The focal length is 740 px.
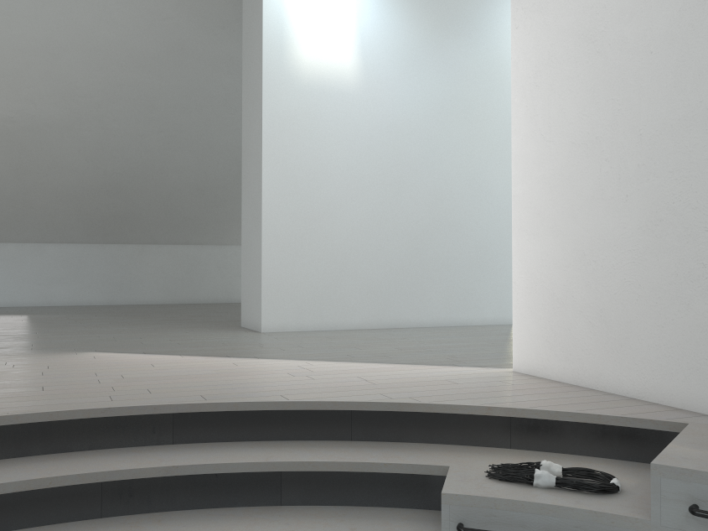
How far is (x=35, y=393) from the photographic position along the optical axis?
3426 millimetres

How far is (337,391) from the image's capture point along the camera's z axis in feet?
11.7

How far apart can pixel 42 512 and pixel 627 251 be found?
2694 mm

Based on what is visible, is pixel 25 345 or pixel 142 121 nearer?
pixel 25 345

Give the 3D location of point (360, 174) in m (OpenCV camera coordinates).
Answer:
(0.06, -0.86, 6.98)

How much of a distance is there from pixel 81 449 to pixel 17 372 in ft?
4.14

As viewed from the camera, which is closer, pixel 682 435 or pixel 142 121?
pixel 682 435

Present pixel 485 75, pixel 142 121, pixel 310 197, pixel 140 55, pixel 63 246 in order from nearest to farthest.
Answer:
pixel 310 197, pixel 485 75, pixel 140 55, pixel 142 121, pixel 63 246

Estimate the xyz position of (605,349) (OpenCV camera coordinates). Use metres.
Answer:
(1.20, 0.40, 3.61)

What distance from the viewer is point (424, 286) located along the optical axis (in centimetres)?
725

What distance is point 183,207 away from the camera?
1067 centimetres

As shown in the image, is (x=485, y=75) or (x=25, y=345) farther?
(x=485, y=75)

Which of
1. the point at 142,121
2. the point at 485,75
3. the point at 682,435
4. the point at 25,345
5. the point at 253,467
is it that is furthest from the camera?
the point at 142,121

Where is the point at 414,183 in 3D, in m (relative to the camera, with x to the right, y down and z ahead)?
(0.58, -0.80, 7.21)

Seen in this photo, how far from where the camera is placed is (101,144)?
30.5 ft

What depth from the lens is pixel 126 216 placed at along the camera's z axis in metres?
10.5

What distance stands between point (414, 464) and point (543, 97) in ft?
7.04

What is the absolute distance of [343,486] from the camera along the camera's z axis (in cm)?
295

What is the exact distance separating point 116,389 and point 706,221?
2.74 m

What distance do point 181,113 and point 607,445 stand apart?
292 inches

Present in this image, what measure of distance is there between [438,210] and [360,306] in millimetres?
1249

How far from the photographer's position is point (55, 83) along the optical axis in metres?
8.39

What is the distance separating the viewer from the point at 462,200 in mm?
7425
